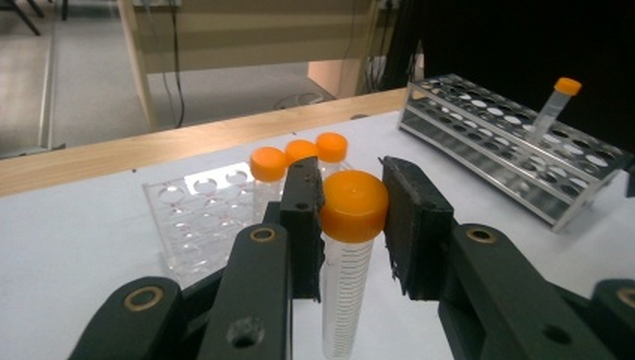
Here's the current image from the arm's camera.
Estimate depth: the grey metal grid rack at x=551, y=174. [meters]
Depth: 0.354 m.
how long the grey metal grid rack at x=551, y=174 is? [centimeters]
I make the grey metal grid rack at x=551, y=174 about 24.0 cm.
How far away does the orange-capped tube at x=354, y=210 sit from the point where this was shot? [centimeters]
9.5 cm, roughly.
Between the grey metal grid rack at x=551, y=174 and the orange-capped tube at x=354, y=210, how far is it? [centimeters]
Close to 35.8 cm.
